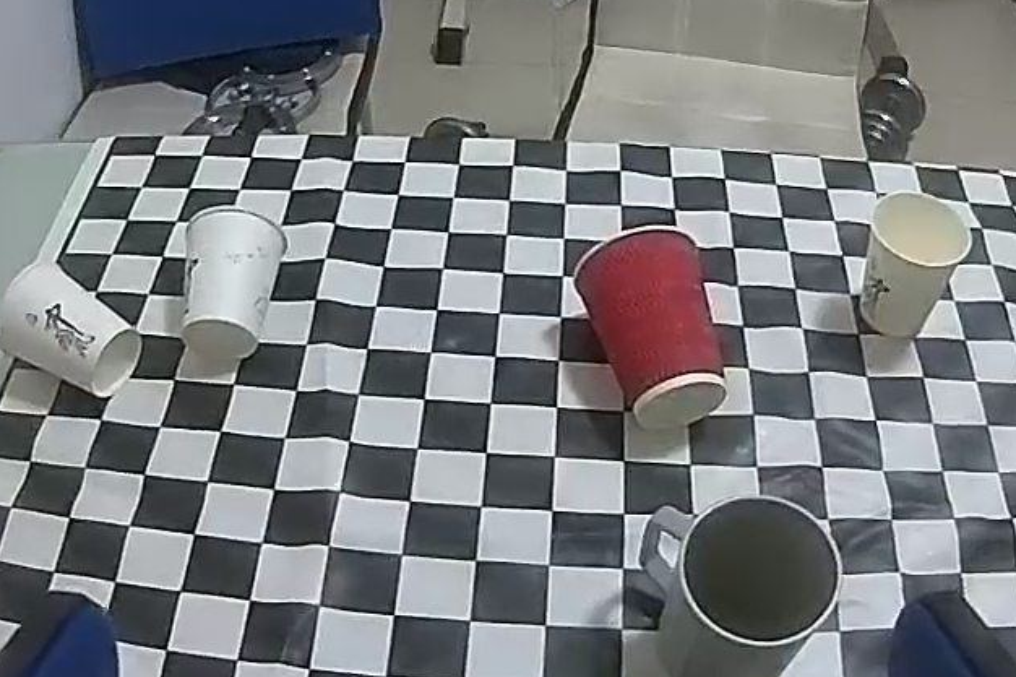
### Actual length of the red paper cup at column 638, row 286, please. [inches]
About 4.9 in.

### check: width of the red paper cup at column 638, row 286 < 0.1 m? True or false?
True

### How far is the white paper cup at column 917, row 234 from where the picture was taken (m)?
It's about 0.630 m away.

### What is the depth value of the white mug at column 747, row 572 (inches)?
I'd estimate 19.7 in.

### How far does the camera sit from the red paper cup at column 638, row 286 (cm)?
Estimated at 61.3 cm.

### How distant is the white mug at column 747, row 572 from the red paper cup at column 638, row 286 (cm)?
I get 19.4 cm.

